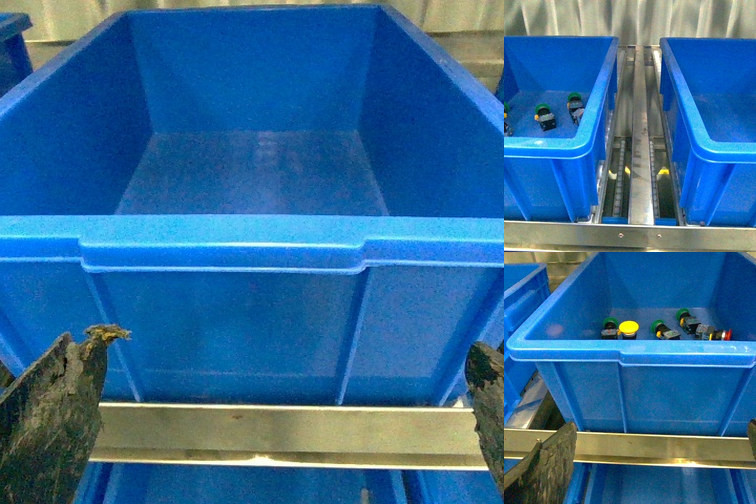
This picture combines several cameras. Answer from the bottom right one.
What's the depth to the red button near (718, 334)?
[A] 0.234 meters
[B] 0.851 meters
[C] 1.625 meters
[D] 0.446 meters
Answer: D
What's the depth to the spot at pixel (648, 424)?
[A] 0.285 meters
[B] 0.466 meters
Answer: A
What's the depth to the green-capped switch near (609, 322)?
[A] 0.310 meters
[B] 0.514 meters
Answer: B
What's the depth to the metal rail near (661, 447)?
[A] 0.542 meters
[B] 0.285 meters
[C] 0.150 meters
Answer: B
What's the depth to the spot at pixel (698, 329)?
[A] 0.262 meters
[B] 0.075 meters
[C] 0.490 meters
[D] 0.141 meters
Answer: C
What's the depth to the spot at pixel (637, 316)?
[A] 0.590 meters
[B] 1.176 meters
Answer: A
